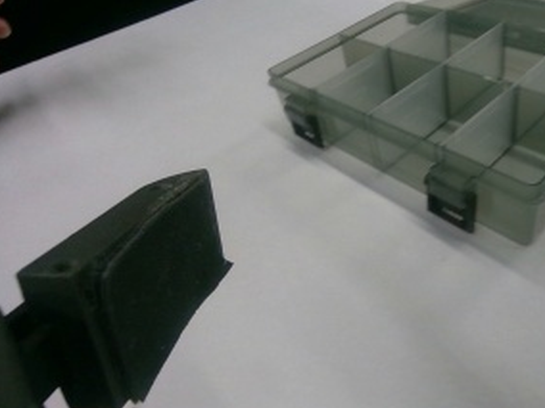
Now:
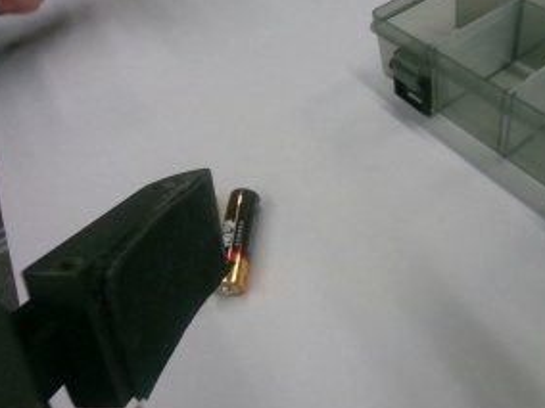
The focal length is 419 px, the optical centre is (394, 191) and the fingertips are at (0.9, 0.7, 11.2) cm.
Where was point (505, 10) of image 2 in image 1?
[374, 58]
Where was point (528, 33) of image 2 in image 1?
[401, 76]
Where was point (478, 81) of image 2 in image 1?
[346, 110]
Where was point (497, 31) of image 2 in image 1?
[373, 76]
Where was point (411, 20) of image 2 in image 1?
[306, 75]
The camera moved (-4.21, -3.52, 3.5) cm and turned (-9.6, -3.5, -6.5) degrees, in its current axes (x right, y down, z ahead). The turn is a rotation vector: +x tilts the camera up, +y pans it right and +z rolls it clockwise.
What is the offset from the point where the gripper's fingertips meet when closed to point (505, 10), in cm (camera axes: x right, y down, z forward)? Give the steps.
Match in image 1: (374, 58)
Lens distortion: small
With the camera's turn undone = (374, 58) rotated by (9.6, 3.5, 6.5) degrees = (420, -24)
Shift in x = 420 - 505 = -85 px
Pixels from centre = 420 - 394 = 26 px
Depth = (focal length * move right - pixels from centre * move ahead) / shift = (419 * (-4.21) - 26 * 3.5) / (-85) = (-1763.99 - 91) / (-85) = -1854.99 / (-85) = 21.8 cm
Right of the camera = (x - centre x) * depth / focal length = (505 - 394) * 21.8 / 419 = 5.8 cm
Down from the camera = (y - centre y) * depth / focal length = (10 - 191) * 21.8 / 419 = -9.4 cm
Offset = (right, down, depth) - fingertips = (5.8, -9.4, 21.8) - (0.9, 0.7, 11.2) = (4.9, -10.1, 10.6) cm
Between the fingers? no
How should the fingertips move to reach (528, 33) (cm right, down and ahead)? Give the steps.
Match in image 1: (401, 76)
Lens distortion: small
With the camera's turn undone = (401, 76) rotated by (9.6, 3.5, 6.5) degrees = (446, -1)
Shift in x = 446 - 528 = -82 px
Pixels from centre = 446 - 394 = 52 px
Depth = (focal length * move right - pixels from centre * move ahead) / shift = (419 * (-4.21) - 52 * 3.5) / (-82) = (-1763.99 - 182) / (-82) = -1945.99 / (-82) = 23.7 cm
Right of the camera = (x - centre x) * depth / focal length = (528 - 394) * 23.7 / 419 = 7.6 cm
Down from the camera = (y - centre y) * depth / focal length = (33 - 191) * 23.7 / 419 = -8.9 cm
Offset = (right, down, depth) - fingertips = (7.6, -8.9, 23.7) - (0.9, 0.7, 11.2) = (6.7, -9.6, 12.5) cm
Between the fingers? no
